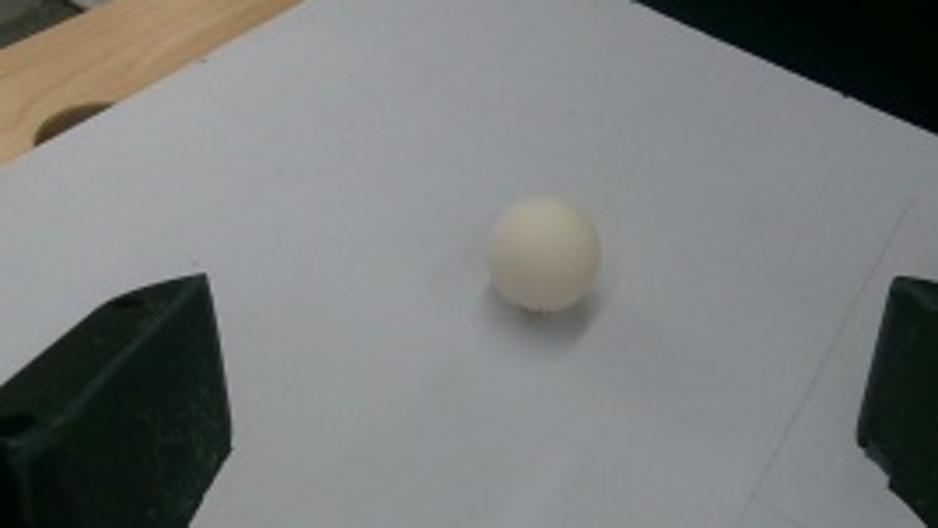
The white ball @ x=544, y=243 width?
1.5 inches
